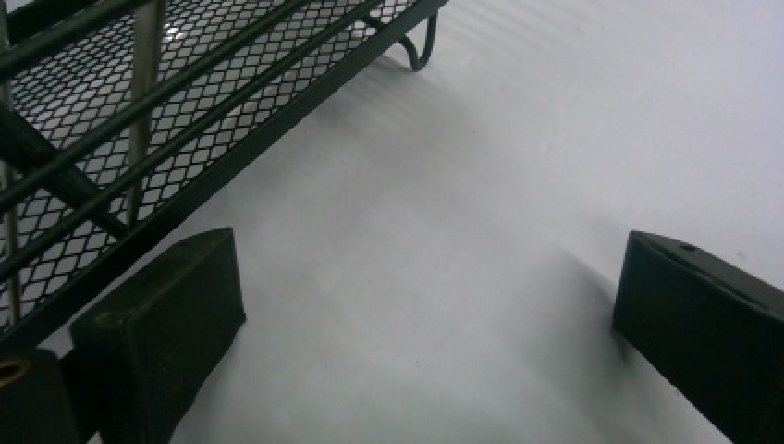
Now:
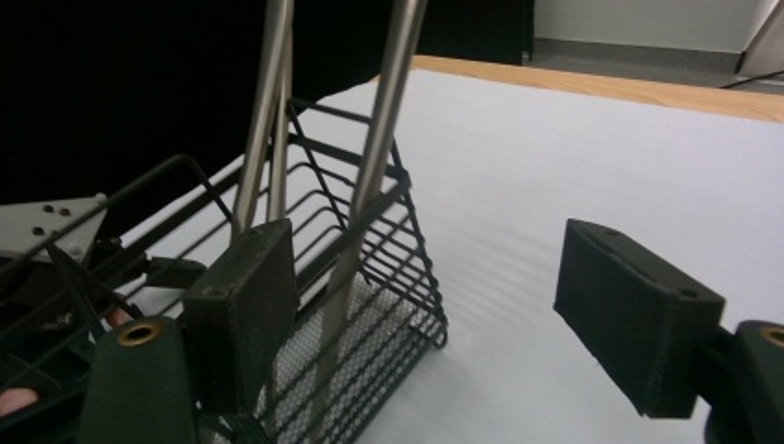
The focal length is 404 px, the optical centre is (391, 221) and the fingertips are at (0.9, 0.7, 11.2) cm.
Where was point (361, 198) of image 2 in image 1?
out of view
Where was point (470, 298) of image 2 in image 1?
[468, 8]
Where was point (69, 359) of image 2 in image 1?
out of view
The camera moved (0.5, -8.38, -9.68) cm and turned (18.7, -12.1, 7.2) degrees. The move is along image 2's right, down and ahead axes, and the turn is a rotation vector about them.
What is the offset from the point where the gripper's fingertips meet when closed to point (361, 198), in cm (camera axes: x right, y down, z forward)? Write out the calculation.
Match in image 1: out of view, so can't triangulate
Estimated depth ≈ 14.8 cm
Right of the camera = (x − centre x) × depth ÷ focal length = (361 − 391) × 14.8 ÷ 404 = -1.1 cm
Down from the camera = (y − centre y) × depth ÷ focal length = (198 − 221) × 14.8 ÷ 404 = -0.8 cm
Offset = (right, down, depth) − fingertips = (-1.1, -0.8, 14.8) − (0.9, 0.7, 11.2) = (-2.0, -1.5, 3.6) cm
If I closed now, would that point be between the fingertips? no
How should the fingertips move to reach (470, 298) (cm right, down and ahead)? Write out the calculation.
Match in image 1: (468, 8)
Lens distortion: small
Corrected for the turn = (468, 8) rotated by (-18.7, 12.1, -7.2) degrees = (529, 137)
Disparity in y = 137 − 298 = -161 px
Pixels from centre = 137 − 221 = -84 px
Depth = (focal length × move down − pixels from centre × move ahead) ÷ disparity = (404 × (-8.38) − (-84) × (-9.68)) ÷ (-161) = (-3385.52 − 813.12) ÷ (-161) = -4198.64 ÷ (-161) = 26.1 cm
Right of the camera = (x − centre x) × depth ÷ focal length = (470 − 391) × 26.1 ÷ 404 = 5.1 cm
Down from the camera = (y − centre y) × depth ÷ focal length = (298 − 221) × 26.1 ÷ 404 = 5.0 cm
Offset = (right, down, depth) − fingertips = (5.1, 5.0, 26.1) − (0.9, 0.7, 11.2) = (4.2, 4.3, 14.9) cm
If I closed now, would that point be between the fingertips? no
